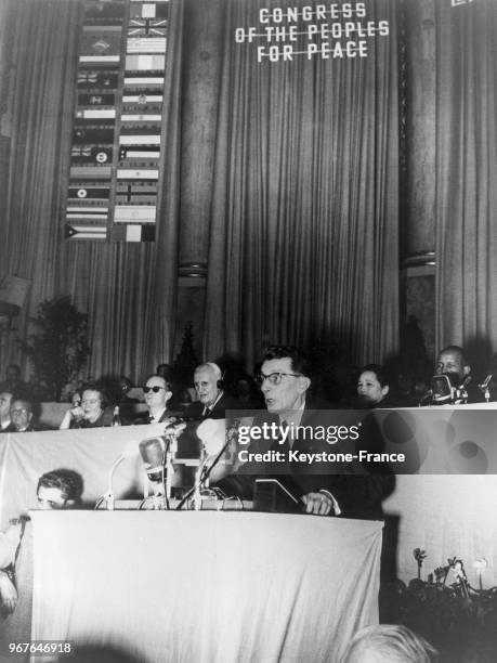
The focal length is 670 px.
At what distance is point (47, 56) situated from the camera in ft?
15.5

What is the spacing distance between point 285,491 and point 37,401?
220 cm

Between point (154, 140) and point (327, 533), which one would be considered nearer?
point (327, 533)

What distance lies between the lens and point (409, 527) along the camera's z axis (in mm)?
3307

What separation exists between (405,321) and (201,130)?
2154mm

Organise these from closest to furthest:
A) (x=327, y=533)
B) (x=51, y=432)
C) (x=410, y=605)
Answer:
(x=327, y=533)
(x=410, y=605)
(x=51, y=432)

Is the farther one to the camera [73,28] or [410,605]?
[73,28]

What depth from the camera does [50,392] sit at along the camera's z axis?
461 centimetres

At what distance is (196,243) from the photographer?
17.3 feet

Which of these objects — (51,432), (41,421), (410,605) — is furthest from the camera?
(41,421)

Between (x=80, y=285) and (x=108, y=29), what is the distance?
1797 millimetres

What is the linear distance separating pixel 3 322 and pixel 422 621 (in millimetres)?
3193

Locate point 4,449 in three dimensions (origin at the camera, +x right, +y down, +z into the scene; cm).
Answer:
(-136, 66, 377)

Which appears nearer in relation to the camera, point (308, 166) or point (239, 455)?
point (239, 455)

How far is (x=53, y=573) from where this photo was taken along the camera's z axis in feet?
9.75

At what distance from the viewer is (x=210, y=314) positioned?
198 inches

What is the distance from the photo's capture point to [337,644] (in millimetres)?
2582

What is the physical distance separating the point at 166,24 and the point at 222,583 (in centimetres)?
383

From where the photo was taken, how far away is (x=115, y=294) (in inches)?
186

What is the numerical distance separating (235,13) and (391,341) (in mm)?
2514

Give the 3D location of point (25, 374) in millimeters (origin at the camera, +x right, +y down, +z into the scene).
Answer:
(-1514, 290, 4570)

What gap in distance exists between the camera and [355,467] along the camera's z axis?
11.4 feet

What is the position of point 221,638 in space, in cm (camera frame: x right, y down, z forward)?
(-11, 120, 264)
